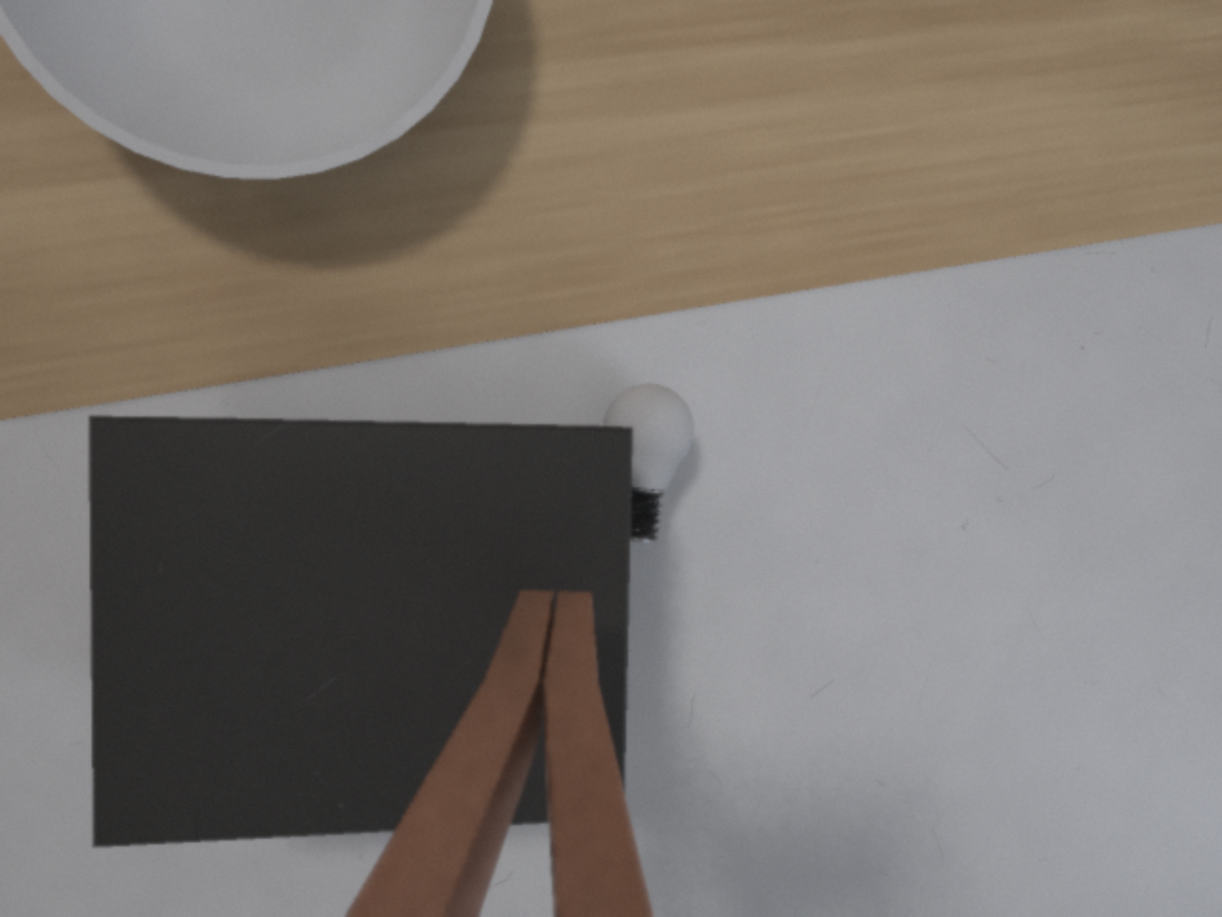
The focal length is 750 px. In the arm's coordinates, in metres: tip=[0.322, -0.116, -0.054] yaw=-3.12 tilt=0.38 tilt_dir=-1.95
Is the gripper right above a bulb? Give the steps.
Bulb: at (652, 447)
Where the gripper would land: (548, 590)
Offset right in the picture ≈ 0.028 m
Offset up in the picture ≈ 0.027 m
Picture right, in the arm's axes = (cos(yaw), sin(yaw)) = (cos(-3.12), sin(-3.12)) = (-1.000, -0.022)
Picture up, in the arm's axes = (-sin(yaw), cos(yaw)) = (0.022, -1.000)
Move = offset right * picture right + offset up * picture up = 0.028 * (-1.000, -0.022) + 0.027 * (0.022, -1.000) = (-0.027, -0.028) m
New position = tip + move = (0.322, -0.116) + (-0.027, -0.028) = (0.295, -0.144) m
Distance to move = sqrt((-0.027)^2 + (-0.028)^2) = 0.039 m
Lined up (within 0.02 m)? 0.039 >= 0.02, so no
